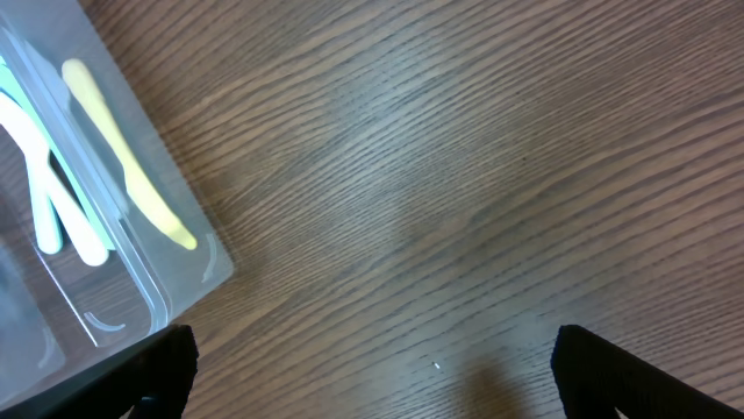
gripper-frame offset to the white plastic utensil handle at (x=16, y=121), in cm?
Move the gripper 28.8 cm left, 0.9 cm up and 23.2 cm forward.
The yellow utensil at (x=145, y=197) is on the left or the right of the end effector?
From what I can see, left.
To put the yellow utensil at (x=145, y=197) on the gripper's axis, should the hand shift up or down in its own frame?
In the tool frame, pointing straight at the yellow utensil at (x=145, y=197) requires the gripper to move down.
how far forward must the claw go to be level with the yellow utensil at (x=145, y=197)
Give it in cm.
About 19.4 cm, forward only.
